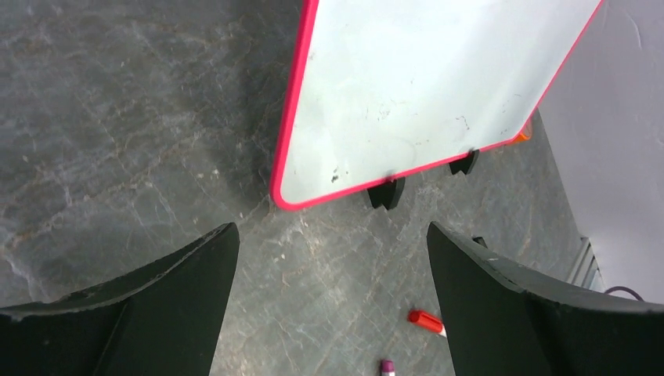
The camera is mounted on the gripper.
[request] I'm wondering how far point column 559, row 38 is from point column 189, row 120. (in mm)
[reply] 388
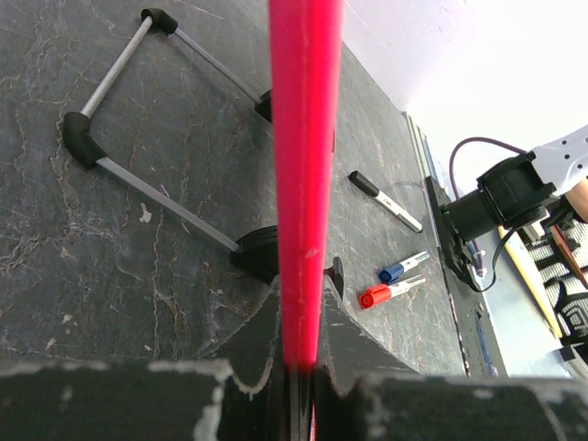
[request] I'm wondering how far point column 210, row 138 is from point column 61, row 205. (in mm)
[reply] 122
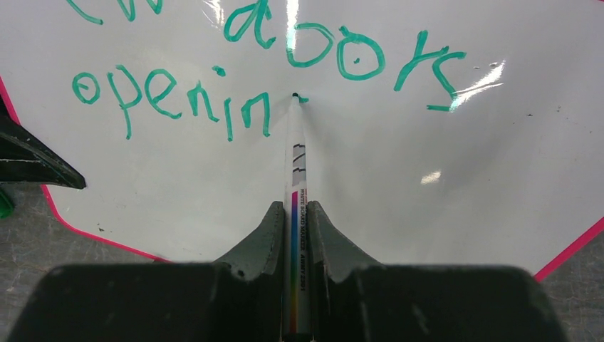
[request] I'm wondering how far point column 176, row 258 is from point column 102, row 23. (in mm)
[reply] 217
